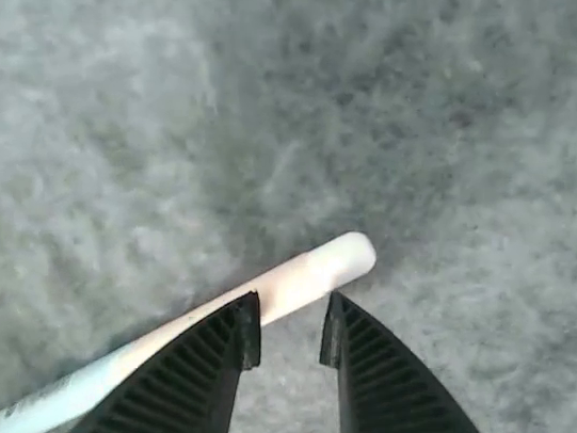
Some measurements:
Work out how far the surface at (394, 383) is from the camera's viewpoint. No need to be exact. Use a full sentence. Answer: Along the camera's viewing axis, the surface at (394, 383) is 10 centimeters out.
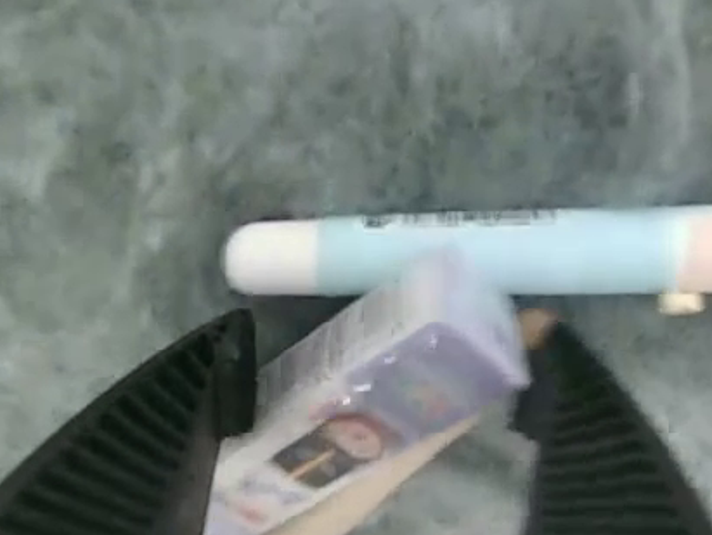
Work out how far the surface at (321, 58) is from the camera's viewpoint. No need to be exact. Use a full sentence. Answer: Along the camera's viewing axis, the surface at (321, 58) is 11 centimeters out.
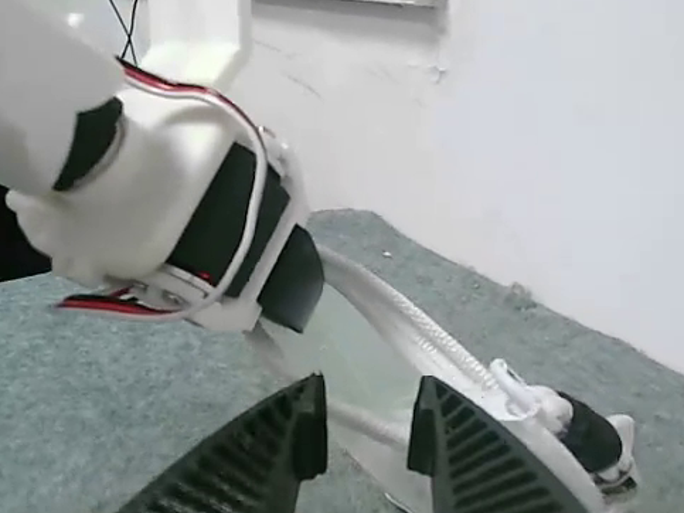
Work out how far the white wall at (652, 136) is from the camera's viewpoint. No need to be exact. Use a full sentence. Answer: Along the camera's viewing axis, the white wall at (652, 136) is 44 centimeters out.
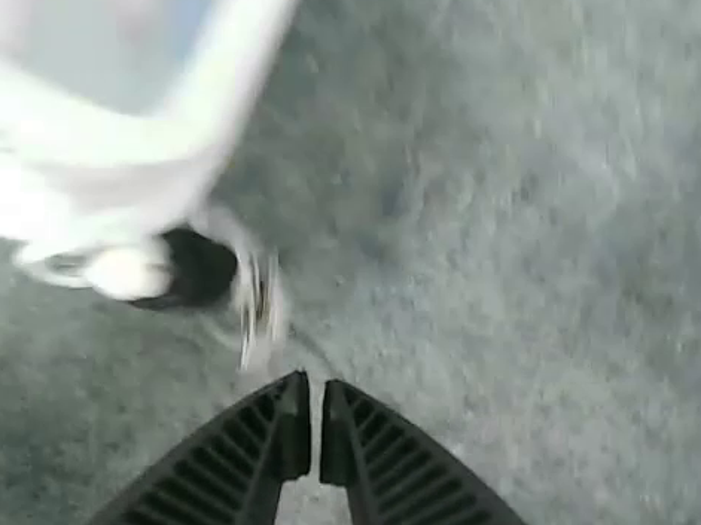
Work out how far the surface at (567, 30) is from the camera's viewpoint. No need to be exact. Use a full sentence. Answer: Along the camera's viewing axis, the surface at (567, 30) is 25 centimeters out.
